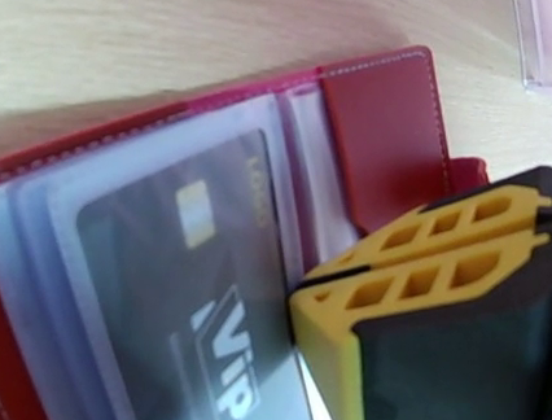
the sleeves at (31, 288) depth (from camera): 8.1 cm
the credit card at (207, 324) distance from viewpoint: 10.6 cm
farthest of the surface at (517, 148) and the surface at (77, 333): The surface at (517, 148)
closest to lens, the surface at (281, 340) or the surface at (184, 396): The surface at (184, 396)
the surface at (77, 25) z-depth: 9.2 cm
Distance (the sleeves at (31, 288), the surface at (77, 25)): 4.8 cm
